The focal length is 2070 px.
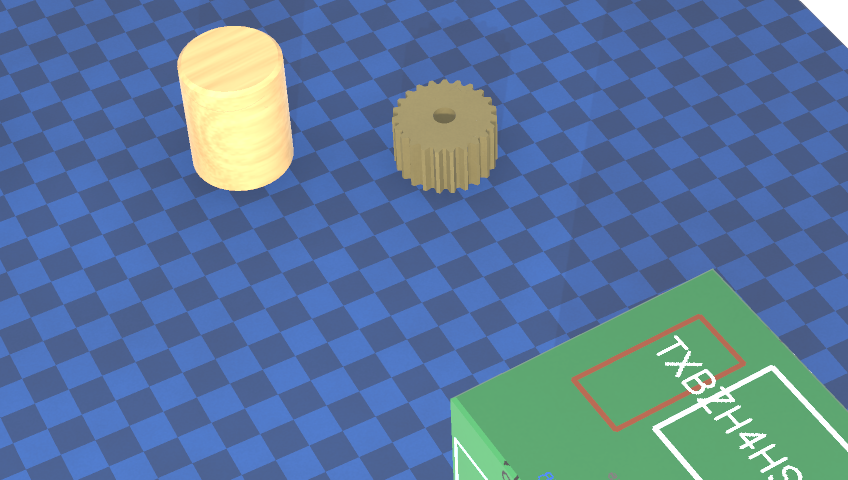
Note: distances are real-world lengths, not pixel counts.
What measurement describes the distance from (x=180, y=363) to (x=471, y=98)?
13.9cm

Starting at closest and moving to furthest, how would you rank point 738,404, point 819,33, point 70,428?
point 738,404 → point 70,428 → point 819,33

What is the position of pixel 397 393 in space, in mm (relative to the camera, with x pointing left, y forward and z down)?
(8, 655, 48)

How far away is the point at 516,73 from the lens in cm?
75.3

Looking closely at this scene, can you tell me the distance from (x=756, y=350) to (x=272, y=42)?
0.34 meters

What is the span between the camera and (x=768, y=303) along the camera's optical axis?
2.214 ft

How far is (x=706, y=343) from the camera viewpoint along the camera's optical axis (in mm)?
394

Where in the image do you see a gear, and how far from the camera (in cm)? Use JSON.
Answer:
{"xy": [445, 136], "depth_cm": 70.4}

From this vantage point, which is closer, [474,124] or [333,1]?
[474,124]

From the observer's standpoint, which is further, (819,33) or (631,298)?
(819,33)

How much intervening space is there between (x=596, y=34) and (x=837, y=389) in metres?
0.18

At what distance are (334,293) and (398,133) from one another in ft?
0.20

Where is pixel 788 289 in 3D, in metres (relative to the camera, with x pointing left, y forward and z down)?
(-0.119, 0.679, 0.016)

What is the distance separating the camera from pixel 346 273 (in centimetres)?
69.0

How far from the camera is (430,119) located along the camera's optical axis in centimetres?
71.0

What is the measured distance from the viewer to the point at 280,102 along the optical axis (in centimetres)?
69.9

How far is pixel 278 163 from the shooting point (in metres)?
0.71

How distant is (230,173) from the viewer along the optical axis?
0.71 metres
